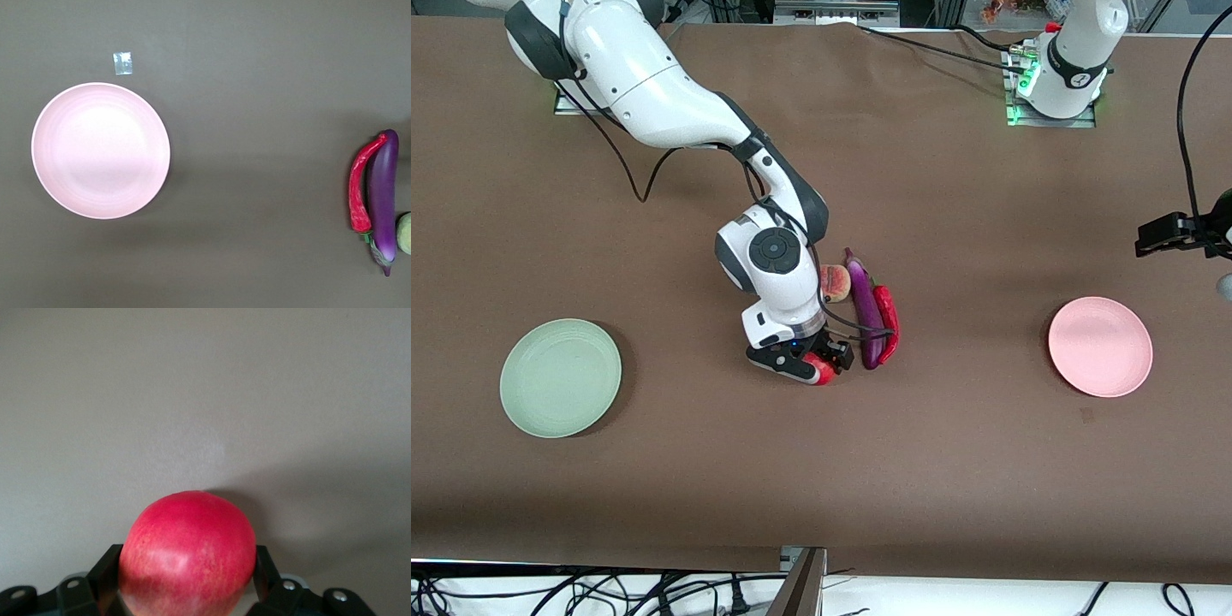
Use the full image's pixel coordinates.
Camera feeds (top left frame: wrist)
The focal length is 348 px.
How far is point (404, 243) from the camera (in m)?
0.566
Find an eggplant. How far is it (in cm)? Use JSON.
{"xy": [382, 195], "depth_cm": 54.0}
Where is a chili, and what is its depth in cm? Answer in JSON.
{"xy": [358, 189], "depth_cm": 55.1}
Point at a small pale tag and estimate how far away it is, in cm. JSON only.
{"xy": [122, 62], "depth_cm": 49.6}
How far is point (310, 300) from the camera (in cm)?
61.3
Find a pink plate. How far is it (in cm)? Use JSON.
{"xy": [101, 151], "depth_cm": 52.1}
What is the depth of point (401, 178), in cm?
56.4
